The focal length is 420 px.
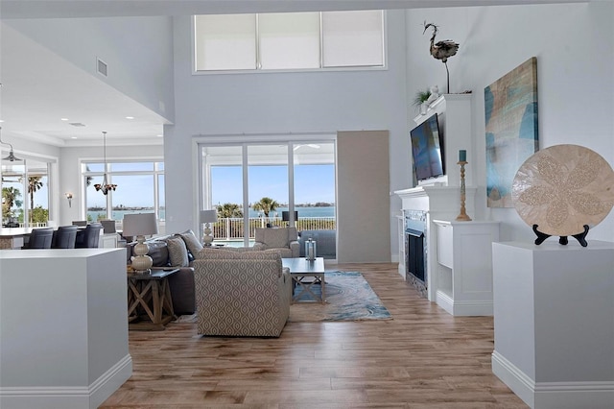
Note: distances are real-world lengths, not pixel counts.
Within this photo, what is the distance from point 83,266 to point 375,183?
672 cm

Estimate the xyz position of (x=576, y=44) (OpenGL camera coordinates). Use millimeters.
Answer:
(2092, 1242, -3258)

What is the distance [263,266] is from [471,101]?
3383mm

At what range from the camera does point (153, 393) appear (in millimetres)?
2752

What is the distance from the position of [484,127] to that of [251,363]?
3693 millimetres

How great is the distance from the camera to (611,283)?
8.00ft

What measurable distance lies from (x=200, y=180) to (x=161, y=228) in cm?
361

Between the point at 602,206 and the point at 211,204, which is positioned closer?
the point at 602,206

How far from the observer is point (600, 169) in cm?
252

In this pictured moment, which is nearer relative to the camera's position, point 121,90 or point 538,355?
point 538,355

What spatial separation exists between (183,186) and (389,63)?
16.3 ft

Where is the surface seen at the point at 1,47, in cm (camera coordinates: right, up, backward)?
(-318, 163, -436)

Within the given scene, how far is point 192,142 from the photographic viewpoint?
8.75m

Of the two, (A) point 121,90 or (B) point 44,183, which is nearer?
(A) point 121,90

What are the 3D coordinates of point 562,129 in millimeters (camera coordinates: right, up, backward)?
(2108, 621, -3455)

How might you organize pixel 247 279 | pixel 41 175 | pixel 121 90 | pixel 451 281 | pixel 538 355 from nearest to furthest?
pixel 538 355 → pixel 247 279 → pixel 451 281 → pixel 121 90 → pixel 41 175

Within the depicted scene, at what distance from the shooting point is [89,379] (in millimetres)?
2543

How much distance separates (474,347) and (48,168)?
1218cm

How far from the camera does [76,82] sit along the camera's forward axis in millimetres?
5637

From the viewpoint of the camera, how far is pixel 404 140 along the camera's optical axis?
28.2ft

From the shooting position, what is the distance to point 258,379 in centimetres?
293

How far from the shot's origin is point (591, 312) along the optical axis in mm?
2449

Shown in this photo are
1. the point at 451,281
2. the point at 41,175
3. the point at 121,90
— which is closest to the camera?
the point at 451,281
